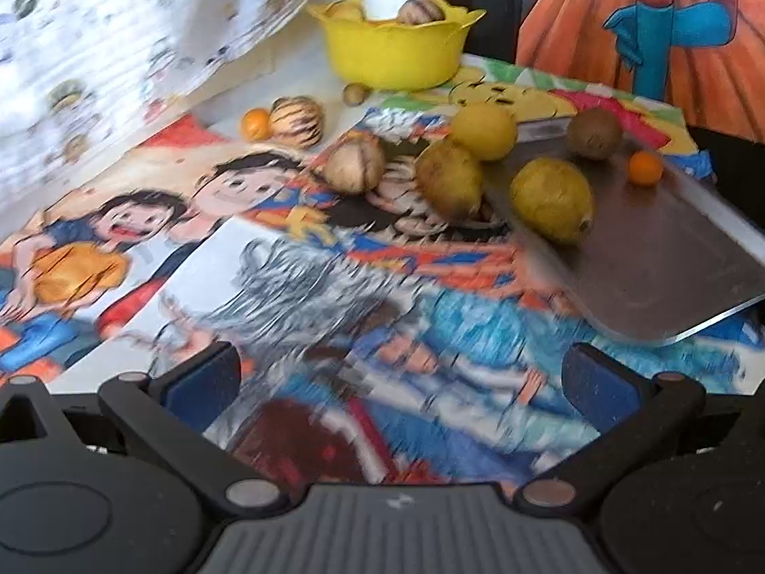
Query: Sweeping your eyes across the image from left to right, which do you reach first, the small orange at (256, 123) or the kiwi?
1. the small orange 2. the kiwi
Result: 1
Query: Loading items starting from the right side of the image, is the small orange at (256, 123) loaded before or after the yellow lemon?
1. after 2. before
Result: 1
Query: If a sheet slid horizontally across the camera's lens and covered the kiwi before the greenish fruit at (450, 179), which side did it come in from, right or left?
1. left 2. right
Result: 2
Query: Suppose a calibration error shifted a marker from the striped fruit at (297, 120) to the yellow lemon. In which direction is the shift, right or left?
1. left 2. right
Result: 2
